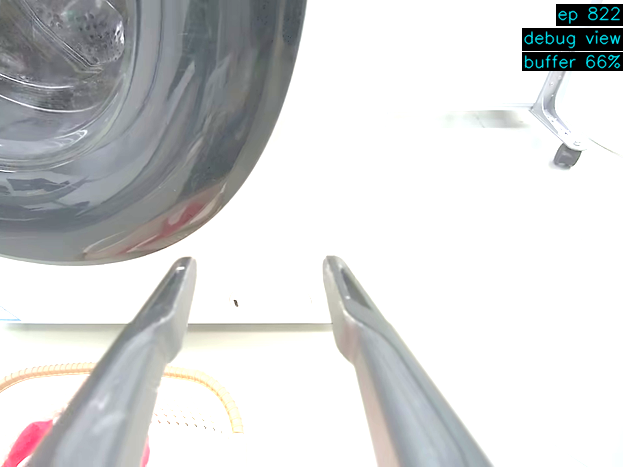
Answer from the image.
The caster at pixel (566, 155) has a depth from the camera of 836 mm.
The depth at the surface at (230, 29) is 213 mm.
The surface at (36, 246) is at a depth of 311 mm.
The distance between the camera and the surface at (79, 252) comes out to 318 mm.
